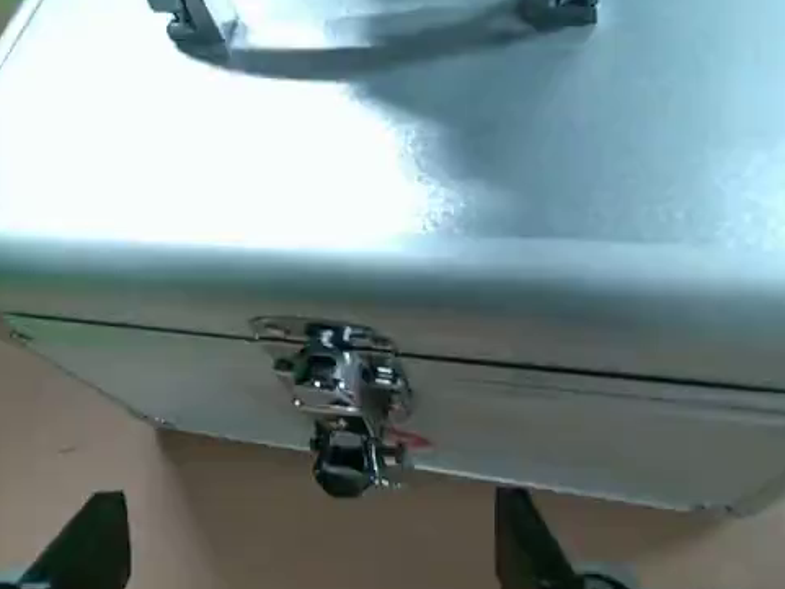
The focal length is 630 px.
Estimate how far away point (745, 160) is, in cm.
11.7
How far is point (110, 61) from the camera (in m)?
0.172
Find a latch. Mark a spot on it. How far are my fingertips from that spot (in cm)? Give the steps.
Where the fingertips would meet: at (316, 498), depth: about 15.6 cm
Latch: at (340, 371), depth: about 14.0 cm
Forward = object depth - fingertip depth = 14.0 - 15.6 = -1.6 cm
Right of the fingertips: about 0.6 cm
Down from the fingertips: about -3.4 cm
Straight-line distance = sqrt(forward^2 + right^2 + down^2) = sqrt((-1.6)^2 + 0.6^2 + (-3.4)^2) = 3.8 cm
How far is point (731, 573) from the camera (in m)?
0.216
